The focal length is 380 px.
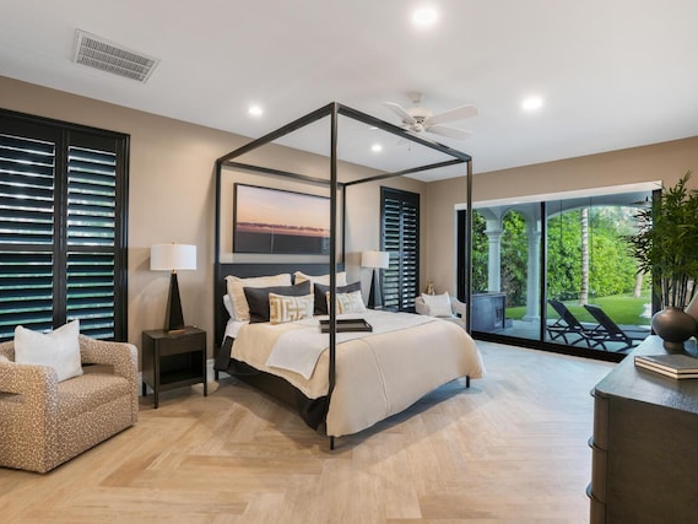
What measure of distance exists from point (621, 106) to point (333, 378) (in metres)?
3.50

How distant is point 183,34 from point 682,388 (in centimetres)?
322

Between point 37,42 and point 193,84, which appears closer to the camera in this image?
point 37,42

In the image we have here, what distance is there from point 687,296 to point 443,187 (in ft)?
12.0

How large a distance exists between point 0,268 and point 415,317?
3.61 metres

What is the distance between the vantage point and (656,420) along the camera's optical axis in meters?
1.26

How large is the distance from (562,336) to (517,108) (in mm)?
3511

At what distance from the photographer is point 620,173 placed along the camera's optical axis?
4708mm

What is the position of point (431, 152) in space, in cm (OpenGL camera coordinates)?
(109, 144, -505)

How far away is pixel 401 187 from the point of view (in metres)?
6.36

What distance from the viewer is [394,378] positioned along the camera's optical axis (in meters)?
3.04

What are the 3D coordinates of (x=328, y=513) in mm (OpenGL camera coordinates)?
(-109, -1329, -2031)

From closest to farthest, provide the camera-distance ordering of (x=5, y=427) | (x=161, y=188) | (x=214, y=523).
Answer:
(x=214, y=523) < (x=5, y=427) < (x=161, y=188)

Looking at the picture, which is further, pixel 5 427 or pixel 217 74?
pixel 217 74

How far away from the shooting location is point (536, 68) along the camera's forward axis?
280 centimetres

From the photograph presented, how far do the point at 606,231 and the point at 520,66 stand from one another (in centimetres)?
337

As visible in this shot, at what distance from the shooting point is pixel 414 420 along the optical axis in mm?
3183

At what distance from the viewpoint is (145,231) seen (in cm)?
379

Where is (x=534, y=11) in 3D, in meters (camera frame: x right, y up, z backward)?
(1.06, 1.43, -2.16)

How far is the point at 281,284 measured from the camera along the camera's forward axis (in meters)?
4.41

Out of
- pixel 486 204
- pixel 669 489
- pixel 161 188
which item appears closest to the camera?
pixel 669 489

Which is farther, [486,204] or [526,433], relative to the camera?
[486,204]

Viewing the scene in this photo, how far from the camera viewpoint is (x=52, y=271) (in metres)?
3.30
